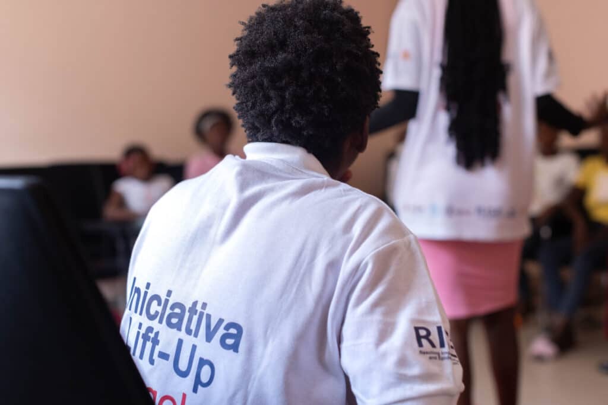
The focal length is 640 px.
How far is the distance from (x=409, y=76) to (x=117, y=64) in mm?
3156

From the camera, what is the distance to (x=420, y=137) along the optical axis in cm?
156

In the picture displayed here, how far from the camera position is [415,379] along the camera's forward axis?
633 millimetres

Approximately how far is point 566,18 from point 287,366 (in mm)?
1638

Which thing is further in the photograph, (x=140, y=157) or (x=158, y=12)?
(x=140, y=157)

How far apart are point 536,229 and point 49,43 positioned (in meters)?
3.07

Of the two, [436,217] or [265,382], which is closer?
[265,382]

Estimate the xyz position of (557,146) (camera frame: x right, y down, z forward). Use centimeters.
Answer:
(149, -33, 373)

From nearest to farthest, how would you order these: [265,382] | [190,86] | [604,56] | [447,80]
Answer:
[265,382] → [447,80] → [604,56] → [190,86]

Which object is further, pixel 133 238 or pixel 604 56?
pixel 133 238

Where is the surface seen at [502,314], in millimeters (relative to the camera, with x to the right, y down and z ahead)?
(524, 296, 1678)

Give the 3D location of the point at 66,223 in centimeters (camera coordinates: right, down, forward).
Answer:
(-15, 1, 41)

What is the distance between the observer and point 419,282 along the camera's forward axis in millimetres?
675

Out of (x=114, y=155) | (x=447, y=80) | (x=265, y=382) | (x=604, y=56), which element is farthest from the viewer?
(x=114, y=155)

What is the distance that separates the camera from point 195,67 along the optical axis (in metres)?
2.53

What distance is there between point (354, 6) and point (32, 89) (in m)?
3.64

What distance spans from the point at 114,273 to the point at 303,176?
2.94 m

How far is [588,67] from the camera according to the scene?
2.50 meters

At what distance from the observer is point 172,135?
464 cm

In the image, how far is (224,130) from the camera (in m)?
3.65

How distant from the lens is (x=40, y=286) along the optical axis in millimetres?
421

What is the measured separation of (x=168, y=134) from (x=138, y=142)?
225mm

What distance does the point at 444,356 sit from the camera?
67cm
